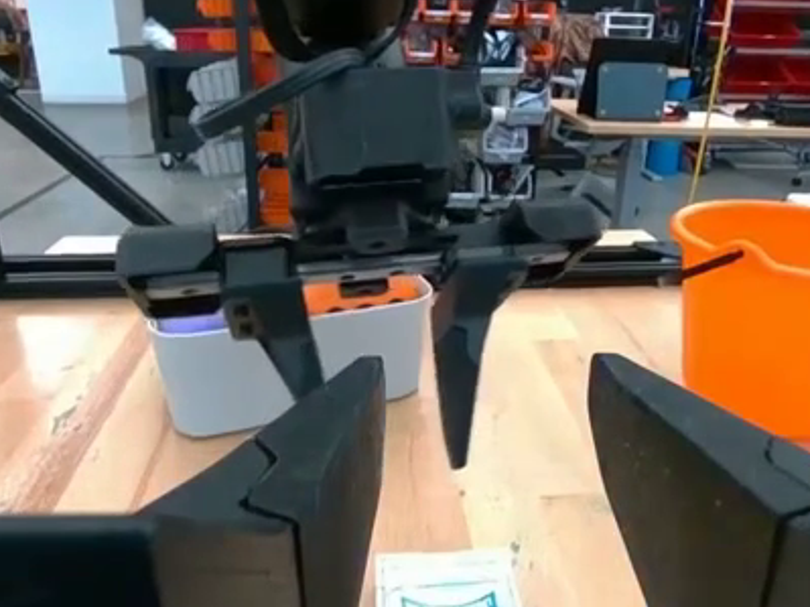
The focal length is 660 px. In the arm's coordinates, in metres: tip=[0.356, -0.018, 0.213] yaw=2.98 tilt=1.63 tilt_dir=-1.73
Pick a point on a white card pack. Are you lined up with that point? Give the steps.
White card pack: at (443, 589)
Spot straight below the gripper: below the picture
Gap right in the picture: about 0.001 m
Gap up in the picture: about 0.165 m
Picture right, in the arm's axes = (cos(yaw), sin(yaw)) = (cos(2.98), sin(2.98)) = (-0.987, 0.161)
Picture up, in the arm's axes = (-sin(yaw), cos(yaw)) = (-0.161, -0.987)
Move = gap right * picture right + gap up * picture up = 0.001 * (-0.987, 0.161) + 0.165 * (-0.161, -0.987) = (-0.028, -0.163) m
Goal = tip + move = (0.356, -0.018) + (-0.028, -0.163) = (0.328, -0.181) m
Length of the move = sqrt((-0.028)^2 + (-0.163)^2) = 0.165 m
Lined up (within 0.02 m)? 0.165 >= 0.02, so no
